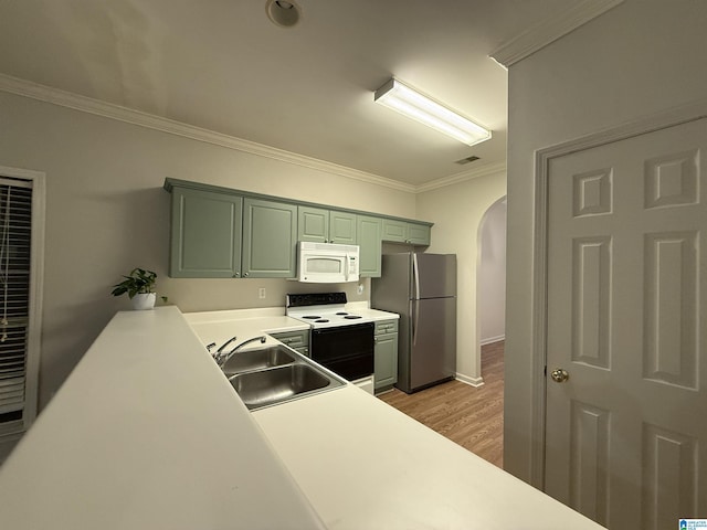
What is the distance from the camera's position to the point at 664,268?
109cm

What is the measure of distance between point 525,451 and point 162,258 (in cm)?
294

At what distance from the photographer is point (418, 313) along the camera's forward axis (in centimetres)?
321

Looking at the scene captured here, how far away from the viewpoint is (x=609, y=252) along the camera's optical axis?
122 centimetres

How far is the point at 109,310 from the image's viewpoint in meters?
2.22

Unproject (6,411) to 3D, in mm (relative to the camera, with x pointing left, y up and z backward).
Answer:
(2416, -1018, -1922)

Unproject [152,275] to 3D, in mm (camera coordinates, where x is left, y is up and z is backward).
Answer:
(1586, -83, -2186)

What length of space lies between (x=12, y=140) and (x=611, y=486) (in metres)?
3.98

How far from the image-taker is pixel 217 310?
268 cm

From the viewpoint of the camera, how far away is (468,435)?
7.87 feet

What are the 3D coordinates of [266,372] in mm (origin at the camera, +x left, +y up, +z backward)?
(509, -632, -1622)

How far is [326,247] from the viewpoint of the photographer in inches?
117

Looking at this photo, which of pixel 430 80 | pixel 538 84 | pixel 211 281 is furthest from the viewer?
pixel 211 281

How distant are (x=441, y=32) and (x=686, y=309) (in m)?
1.68

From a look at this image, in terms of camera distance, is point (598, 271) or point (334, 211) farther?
point (334, 211)

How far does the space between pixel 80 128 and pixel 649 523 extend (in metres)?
4.00

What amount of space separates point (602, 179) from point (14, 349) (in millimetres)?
3762

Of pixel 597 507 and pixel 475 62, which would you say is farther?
pixel 475 62

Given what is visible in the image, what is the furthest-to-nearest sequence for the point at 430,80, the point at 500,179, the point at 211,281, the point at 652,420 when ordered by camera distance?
the point at 500,179
the point at 211,281
the point at 430,80
the point at 652,420

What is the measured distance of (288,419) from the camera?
0.99 m

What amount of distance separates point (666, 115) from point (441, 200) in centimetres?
286

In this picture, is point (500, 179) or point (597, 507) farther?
point (500, 179)

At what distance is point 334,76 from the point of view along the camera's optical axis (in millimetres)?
1823
